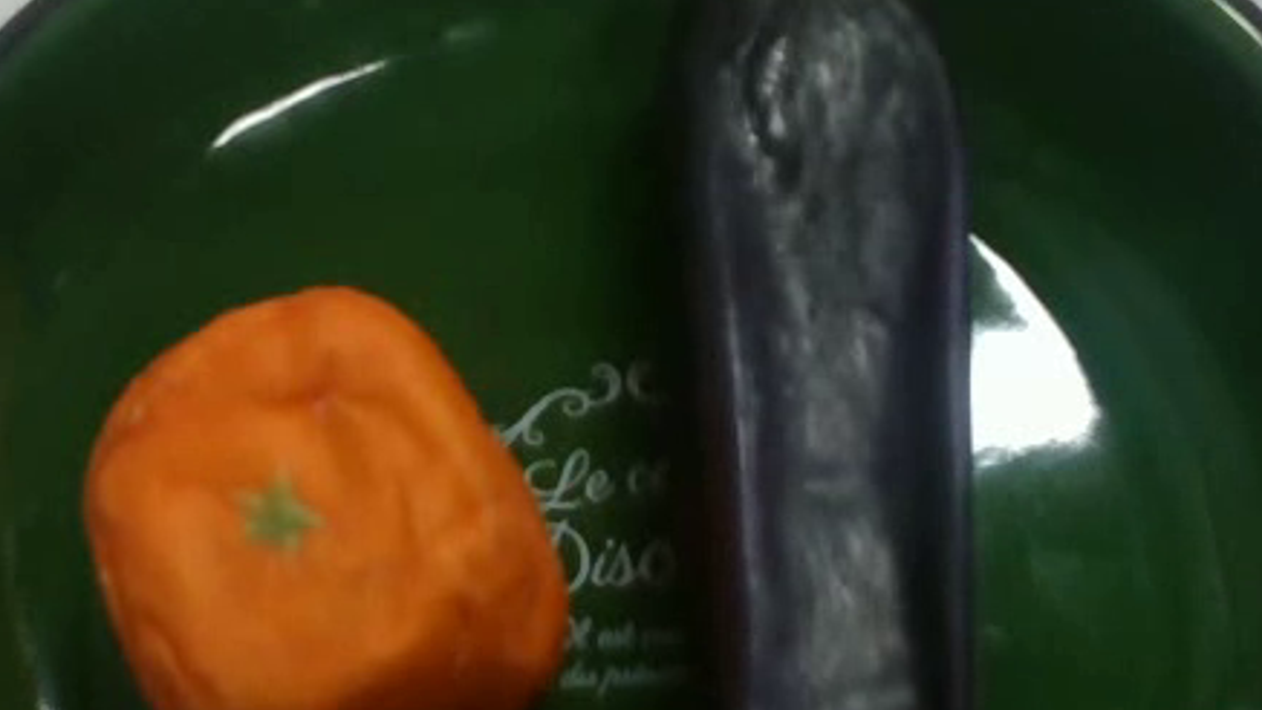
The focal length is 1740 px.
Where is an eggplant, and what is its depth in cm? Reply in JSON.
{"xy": [827, 252], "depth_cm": 22.4}
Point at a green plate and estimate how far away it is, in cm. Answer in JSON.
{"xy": [371, 64], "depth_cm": 26.6}
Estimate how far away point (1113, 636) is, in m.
0.241
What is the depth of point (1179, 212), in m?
0.247
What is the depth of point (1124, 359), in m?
0.251
